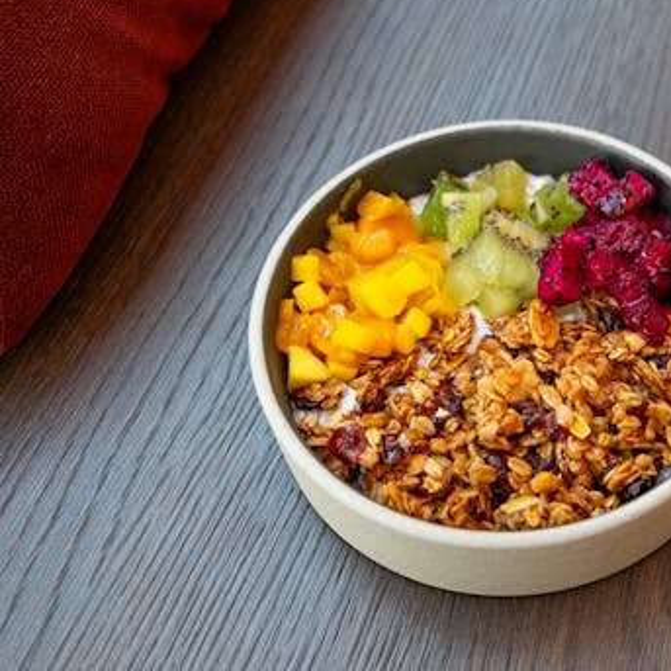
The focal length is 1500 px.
Out of the bowl rim and the sliced kiwi at <492, 274>, the one further from the camera is the sliced kiwi.
From the viewpoint of this photo, the bowl at <523, 546> is 17.4 inches away.
Relative to the camera, pixel <585, 454> sits at a depth of 18.6 inches.
The camera sees pixel <636, 478> at a depth of 18.5 inches.
